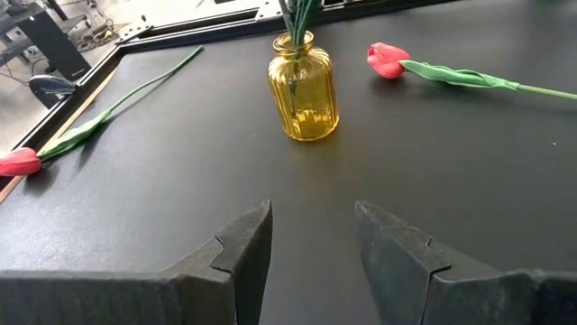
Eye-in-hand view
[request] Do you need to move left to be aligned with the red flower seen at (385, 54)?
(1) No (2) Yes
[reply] 1
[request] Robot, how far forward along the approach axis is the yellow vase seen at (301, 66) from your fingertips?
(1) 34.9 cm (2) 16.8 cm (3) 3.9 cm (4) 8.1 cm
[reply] 2
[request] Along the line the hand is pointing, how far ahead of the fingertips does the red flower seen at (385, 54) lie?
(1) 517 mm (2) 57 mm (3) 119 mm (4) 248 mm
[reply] 4
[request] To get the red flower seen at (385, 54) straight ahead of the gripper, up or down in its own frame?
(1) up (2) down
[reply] 1
